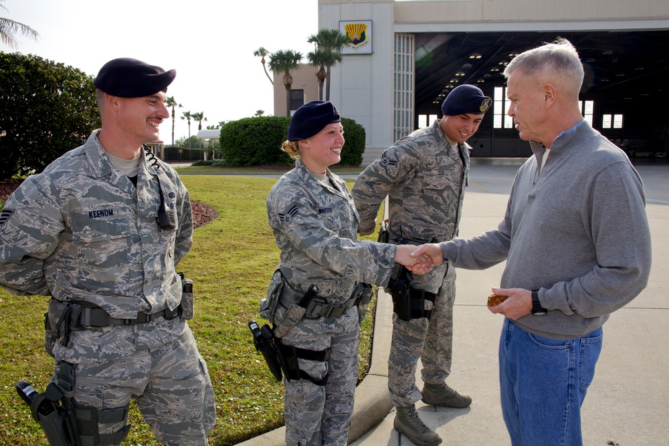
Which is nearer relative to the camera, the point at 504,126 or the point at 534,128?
the point at 534,128

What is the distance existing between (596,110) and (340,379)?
65.2m

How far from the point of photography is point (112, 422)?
2.16 m

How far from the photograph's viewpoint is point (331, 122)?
2.64 metres

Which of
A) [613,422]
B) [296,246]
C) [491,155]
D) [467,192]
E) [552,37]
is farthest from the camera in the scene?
[491,155]

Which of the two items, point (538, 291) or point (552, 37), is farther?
point (552, 37)

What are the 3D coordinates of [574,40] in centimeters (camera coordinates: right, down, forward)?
(1549, -1179, 3216)

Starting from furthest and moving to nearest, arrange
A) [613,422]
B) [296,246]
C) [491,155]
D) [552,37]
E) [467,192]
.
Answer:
[491,155] → [552,37] → [467,192] → [613,422] → [296,246]

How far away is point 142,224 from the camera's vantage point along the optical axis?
230 cm

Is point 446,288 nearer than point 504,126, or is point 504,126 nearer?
point 446,288

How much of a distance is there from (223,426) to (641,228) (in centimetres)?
260

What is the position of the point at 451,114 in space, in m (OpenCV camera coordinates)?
(0.79, -0.74, 3.38)

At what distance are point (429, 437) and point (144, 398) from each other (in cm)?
180

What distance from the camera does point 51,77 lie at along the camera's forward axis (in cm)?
1145

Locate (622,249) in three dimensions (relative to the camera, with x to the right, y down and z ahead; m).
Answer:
(1.02, 0.09, 1.76)

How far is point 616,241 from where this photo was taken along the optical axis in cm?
177

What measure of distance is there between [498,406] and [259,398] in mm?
1747

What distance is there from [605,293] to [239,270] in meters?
5.36

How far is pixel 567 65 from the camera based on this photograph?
1.95 m

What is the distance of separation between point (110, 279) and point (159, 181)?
54 cm

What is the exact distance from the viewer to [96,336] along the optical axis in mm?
2162

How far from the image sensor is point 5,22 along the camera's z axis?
13500mm

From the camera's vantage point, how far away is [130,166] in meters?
2.37
